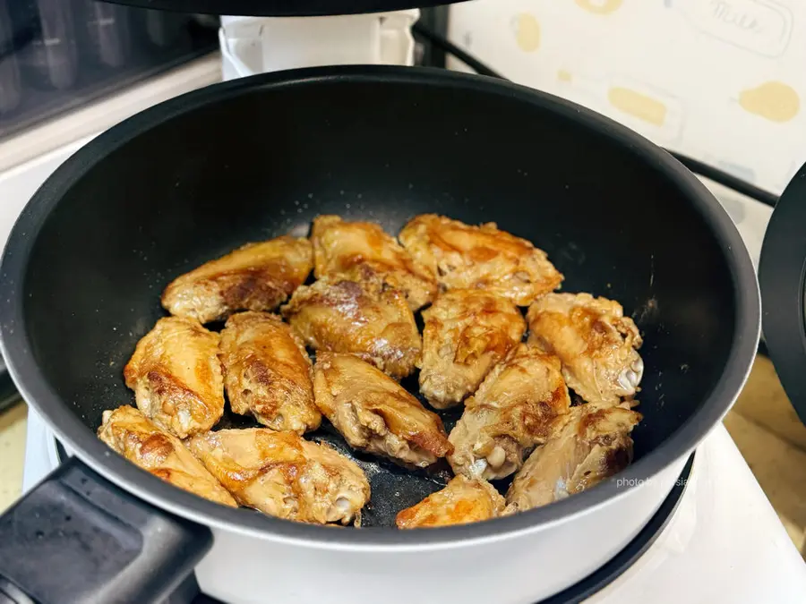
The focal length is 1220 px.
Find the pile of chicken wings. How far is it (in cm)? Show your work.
Position in the image: (366, 362)
Edges: (124, 376), (639, 371)
Size in pixels = √((639 - 124)² + (376 - 371)²) = 515 px
Real size ≈ 21.5 cm
Depth = focal length × real size / size in pixels = 1220 × 21.5 / 515 = 50.9 cm
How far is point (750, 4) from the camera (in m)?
0.555
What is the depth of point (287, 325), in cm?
53.8
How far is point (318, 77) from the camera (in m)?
0.538
